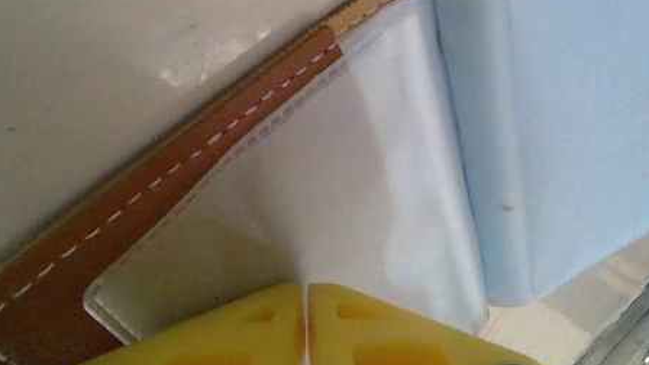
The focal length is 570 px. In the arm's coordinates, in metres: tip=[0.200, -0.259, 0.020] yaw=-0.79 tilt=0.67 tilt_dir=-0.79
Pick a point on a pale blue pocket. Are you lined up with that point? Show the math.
Pale blue pocket: at (613, 71)
Spot straight below the gripper: (283, 291)
Offset right in the image ≈ 0.058 m
Offset up in the image ≈ 0.031 m
Image right, in the arm's axes = (cos(yaw), sin(yaw)) = (cos(-0.79), sin(-0.79)) = (0.704, -0.710)
Image up, in the arm's axes = (-sin(yaw), cos(yaw)) = (0.710, 0.704)
Move = offset right · image right + offset up · image up = 0.058 · (0.704, -0.710) + 0.031 · (0.710, 0.704) = (0.063, -0.019) m
New position = tip + move = (0.200, -0.259) + (0.063, -0.019) = (0.263, -0.278) m
Distance to move = √(0.063² + (-0.019)²) = 0.066 m
Lined up (within 0.02 m)? 0.066 ≥ 0.02, so no
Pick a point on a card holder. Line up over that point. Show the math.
Card holder: at (178, 180)
Spot straight below the gripper: (283, 291)
Offset right in the image ≈ -0.018 m
Offset up in the image ≈ 0.032 m
Image right, in the arm's axes = (cos(yaw), sin(yaw)) = (cos(-0.79), sin(-0.79)) = (0.704, -0.710)
Image up, in the arm's axes = (-sin(yaw), cos(yaw)) = (0.710, 0.704)
Move = offset right · image right + offset up · image up = -0.018 · (0.704, -0.710) + 0.032 · (0.710, 0.704) = (0.010, 0.035) m
New position = tip + move = (0.200, -0.259) + (0.010, 0.035) = (0.210, -0.224) m
Distance to move = √(0.010² + 0.035²) = 0.036 m
Lined up to begin with (within 0.02 m)? 0.036 ≥ 0.02, so no
